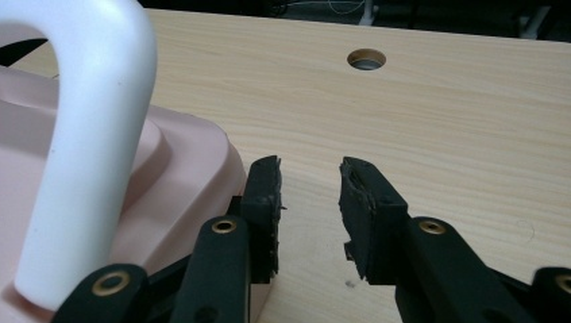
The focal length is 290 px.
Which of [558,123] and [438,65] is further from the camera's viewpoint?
[438,65]

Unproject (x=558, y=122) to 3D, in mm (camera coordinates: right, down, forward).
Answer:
(269, -39, 289)

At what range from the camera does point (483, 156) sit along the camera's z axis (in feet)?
0.900

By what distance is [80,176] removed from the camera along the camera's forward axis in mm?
92

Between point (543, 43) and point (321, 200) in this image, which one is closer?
point (321, 200)

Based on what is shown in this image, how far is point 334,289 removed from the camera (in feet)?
0.711

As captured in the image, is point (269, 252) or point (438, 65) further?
point (438, 65)

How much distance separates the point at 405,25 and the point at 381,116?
1.465 metres

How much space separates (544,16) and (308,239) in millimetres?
1673

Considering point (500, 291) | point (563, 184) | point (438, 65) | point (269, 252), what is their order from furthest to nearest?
point (438, 65), point (563, 184), point (269, 252), point (500, 291)

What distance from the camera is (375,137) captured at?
0.989 feet

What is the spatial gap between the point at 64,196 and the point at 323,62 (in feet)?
1.148

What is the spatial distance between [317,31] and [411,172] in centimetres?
27.0

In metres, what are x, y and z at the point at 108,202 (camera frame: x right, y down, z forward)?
(-0.060, 0.014, 0.098)

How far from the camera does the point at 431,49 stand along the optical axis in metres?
0.381

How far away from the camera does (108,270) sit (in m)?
0.060

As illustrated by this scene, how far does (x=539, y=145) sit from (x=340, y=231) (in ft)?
0.686

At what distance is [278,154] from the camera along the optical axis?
0.300 m

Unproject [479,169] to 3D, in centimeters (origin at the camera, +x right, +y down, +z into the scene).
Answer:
(17.7, 0.7, 26.6)

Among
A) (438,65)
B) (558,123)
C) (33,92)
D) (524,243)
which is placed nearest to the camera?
(33,92)

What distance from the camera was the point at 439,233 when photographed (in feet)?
0.225

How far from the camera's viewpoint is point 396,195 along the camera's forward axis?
7.8cm

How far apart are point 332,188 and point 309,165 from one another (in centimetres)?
3.4
